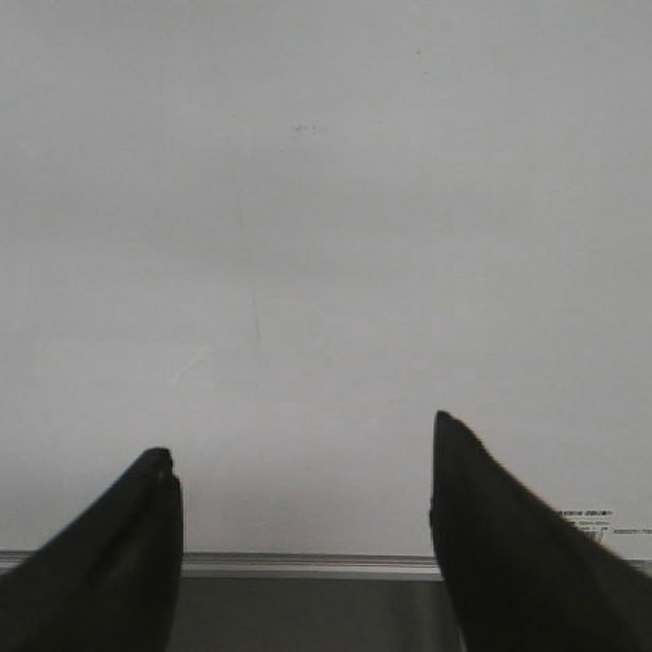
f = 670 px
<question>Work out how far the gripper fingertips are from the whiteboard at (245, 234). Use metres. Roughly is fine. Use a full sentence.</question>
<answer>Measured from the fingertips, the whiteboard is 0.20 meters away.</answer>
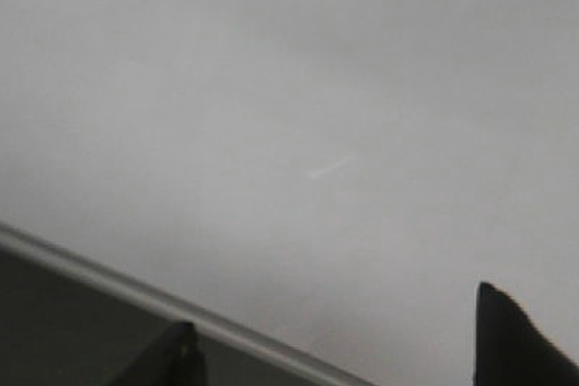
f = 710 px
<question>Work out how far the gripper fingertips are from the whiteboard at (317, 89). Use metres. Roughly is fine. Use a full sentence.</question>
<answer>Measured from the fingertips, the whiteboard is 0.22 meters away.</answer>
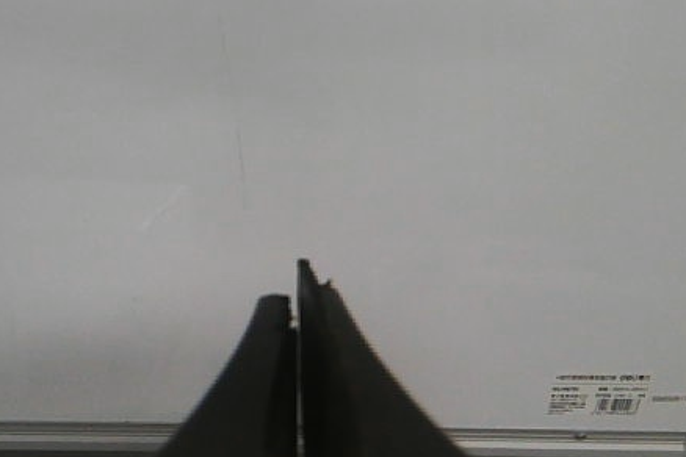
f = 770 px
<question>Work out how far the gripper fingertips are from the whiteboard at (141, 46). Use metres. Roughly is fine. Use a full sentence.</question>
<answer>Measured from the fingertips, the whiteboard is 0.20 meters away.</answer>
